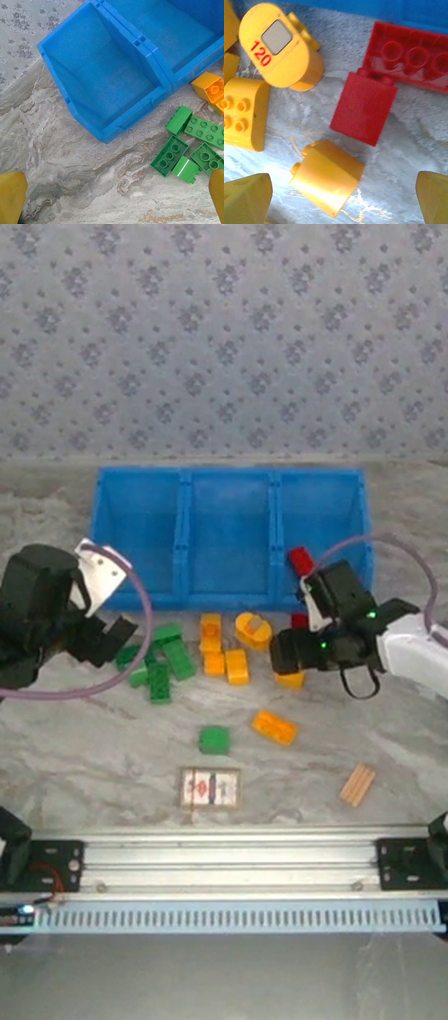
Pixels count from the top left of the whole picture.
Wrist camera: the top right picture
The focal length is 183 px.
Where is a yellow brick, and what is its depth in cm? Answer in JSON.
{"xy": [325, 184], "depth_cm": 11.7}
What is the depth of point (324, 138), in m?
0.151
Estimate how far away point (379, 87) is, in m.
0.110
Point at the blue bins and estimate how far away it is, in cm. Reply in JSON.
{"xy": [379, 9], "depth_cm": 10.3}
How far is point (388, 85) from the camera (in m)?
0.110
